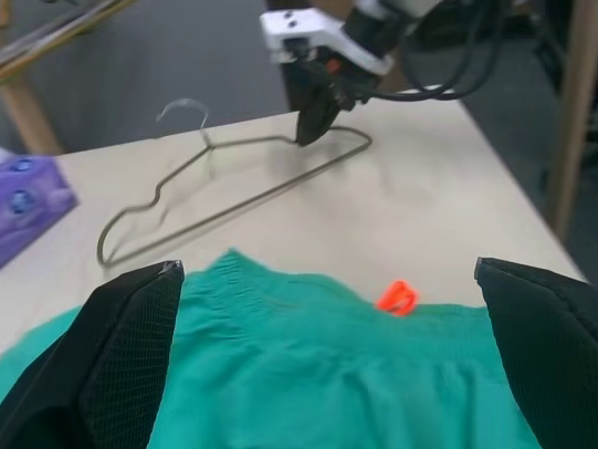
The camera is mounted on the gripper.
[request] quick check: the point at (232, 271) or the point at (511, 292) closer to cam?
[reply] Should be the point at (511, 292).
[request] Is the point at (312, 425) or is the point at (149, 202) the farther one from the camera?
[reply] The point at (149, 202) is the more distant one.
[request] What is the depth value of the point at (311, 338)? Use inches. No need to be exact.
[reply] Estimated at 9 inches.
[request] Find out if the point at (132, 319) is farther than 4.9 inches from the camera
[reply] no
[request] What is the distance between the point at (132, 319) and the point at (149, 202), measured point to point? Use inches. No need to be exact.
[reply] Somewhere around 16 inches.
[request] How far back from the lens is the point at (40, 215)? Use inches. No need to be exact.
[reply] 18 inches.
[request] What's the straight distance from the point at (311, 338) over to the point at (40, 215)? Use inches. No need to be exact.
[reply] Just about 14 inches.
